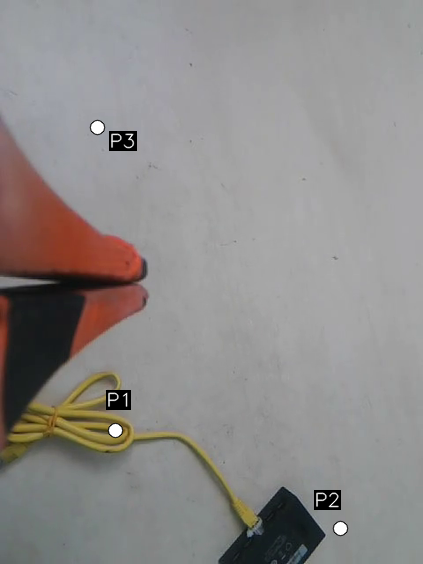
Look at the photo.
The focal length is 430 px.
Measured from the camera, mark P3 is 335 mm away.
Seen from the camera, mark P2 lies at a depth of 436 mm.
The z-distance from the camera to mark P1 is 326 mm.
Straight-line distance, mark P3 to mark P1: 230 mm.
